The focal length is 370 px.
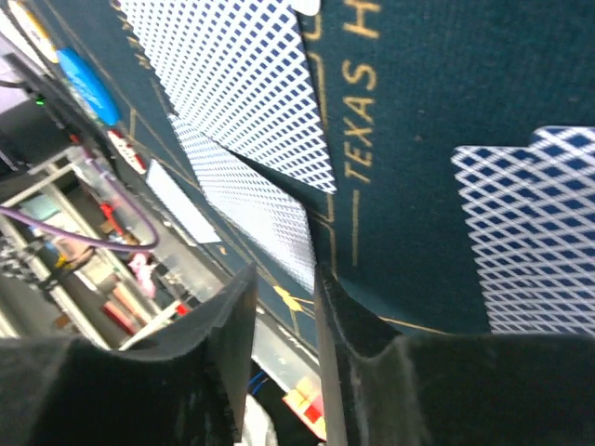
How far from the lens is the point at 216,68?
112mm

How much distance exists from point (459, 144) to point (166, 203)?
0.293 m

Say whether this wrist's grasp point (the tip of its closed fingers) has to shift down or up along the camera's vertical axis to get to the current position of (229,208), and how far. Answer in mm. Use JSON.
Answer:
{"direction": "up", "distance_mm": 29}

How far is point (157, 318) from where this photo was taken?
1959 mm

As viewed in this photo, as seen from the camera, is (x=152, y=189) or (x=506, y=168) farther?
(x=152, y=189)

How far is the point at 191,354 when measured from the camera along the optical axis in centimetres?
6.3

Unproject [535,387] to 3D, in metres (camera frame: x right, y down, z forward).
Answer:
(0.020, 0.014, 0.031)

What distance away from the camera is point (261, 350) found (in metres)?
0.586

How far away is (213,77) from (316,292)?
77 millimetres

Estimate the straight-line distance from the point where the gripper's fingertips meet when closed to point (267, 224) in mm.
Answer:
30

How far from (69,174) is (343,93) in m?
3.005

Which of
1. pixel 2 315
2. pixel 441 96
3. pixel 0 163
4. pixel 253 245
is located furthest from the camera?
pixel 2 315

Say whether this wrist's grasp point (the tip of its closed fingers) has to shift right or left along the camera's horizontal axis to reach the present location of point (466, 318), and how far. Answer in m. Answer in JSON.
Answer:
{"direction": "right", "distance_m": 0.054}

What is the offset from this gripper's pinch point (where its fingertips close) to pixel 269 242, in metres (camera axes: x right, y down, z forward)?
(-0.010, -0.011, 0.036)

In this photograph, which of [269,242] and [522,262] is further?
[269,242]

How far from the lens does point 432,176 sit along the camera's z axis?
78 millimetres

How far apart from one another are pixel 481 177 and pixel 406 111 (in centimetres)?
1.9

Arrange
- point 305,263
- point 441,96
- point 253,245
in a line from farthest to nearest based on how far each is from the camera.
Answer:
point 253,245 > point 305,263 > point 441,96

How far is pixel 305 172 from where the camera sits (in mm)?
115

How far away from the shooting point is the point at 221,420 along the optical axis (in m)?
0.081

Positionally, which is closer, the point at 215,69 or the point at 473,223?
the point at 473,223

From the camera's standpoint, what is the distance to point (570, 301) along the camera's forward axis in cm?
7.3

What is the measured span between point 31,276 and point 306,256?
2547mm

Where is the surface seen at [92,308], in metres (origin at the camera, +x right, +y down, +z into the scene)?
(-1.208, 0.484, 2.098)

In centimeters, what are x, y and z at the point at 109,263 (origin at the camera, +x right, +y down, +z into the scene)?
(-115.1, 22.8, 218.0)

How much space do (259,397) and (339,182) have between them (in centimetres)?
98.6

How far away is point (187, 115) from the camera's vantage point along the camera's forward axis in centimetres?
15.3
